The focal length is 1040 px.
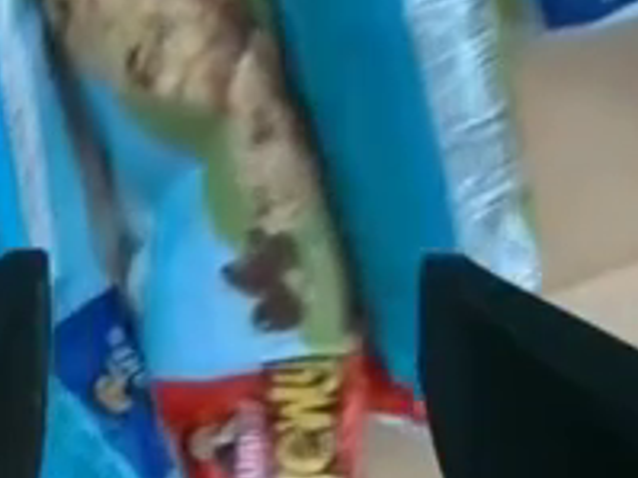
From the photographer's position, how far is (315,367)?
0.528ft

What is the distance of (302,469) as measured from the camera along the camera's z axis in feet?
0.545

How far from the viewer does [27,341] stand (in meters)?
0.089

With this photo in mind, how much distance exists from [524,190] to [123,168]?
0.064m

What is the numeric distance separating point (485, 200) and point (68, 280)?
0.205 ft

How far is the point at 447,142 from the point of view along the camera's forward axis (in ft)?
0.505

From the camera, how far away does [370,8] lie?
144 millimetres

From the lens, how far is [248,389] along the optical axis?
16.0 centimetres

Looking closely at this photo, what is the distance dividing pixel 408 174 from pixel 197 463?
0.054m

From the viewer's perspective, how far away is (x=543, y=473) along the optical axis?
0.085m

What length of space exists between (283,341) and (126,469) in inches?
1.18

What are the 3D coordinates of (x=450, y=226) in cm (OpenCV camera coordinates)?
(1.9, -0.2, 15.9)

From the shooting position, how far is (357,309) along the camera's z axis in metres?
0.167

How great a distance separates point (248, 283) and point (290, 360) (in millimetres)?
15

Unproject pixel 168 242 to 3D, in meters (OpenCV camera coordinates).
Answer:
(-0.022, 0.000, 0.149)

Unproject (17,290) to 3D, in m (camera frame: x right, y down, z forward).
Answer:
(-0.027, 0.005, 0.093)

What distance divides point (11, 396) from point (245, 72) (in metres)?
0.069

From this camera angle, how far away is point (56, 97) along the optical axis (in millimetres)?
136
